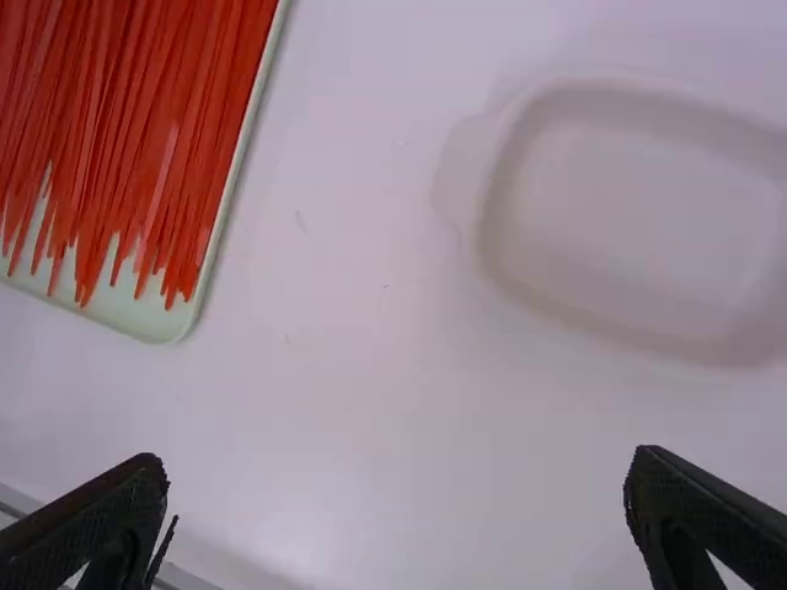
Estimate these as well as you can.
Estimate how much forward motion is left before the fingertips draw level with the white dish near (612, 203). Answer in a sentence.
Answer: Measured along the approach axis, the fingertips are short of the white dish near (612, 203) by 21.7 centimeters.
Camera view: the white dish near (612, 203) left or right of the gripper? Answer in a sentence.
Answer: Relative to the gripper, the white dish near (612, 203) is on the right.
